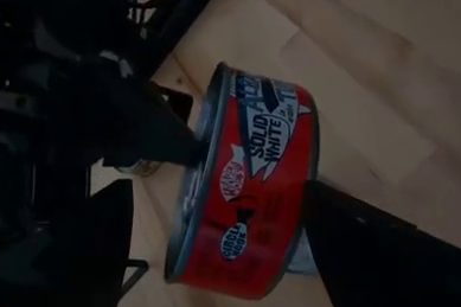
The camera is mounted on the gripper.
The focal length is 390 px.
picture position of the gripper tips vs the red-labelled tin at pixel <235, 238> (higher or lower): higher
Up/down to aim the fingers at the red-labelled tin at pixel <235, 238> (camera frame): down
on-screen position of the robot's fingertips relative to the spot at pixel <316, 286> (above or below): above
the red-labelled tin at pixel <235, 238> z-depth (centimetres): 13
